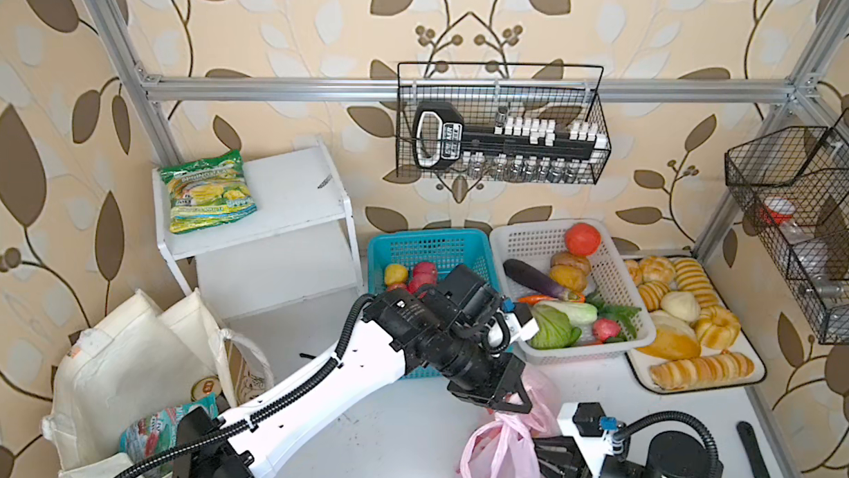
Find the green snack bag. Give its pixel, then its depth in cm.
(207, 192), 80.4 cm
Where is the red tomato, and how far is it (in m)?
(582, 239), 1.112 m
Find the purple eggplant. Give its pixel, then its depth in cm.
(545, 285), 110.9 cm
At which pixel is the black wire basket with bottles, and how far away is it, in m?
(457, 123), 0.830 m
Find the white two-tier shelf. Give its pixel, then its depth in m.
(245, 233), 0.804 m
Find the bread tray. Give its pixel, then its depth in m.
(699, 343), 1.033 m
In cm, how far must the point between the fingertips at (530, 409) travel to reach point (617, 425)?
14.4
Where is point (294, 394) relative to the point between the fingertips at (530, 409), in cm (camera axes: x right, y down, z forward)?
-26.3, -5.9, -22.4
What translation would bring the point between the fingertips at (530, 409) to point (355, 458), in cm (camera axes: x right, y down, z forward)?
-26.9, 13.5, 22.6
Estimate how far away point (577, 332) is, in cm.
105.1
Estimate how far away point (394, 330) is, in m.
0.521
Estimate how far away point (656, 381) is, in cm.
98.9
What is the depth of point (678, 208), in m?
1.162
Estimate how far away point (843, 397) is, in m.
0.845
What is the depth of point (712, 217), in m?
1.166
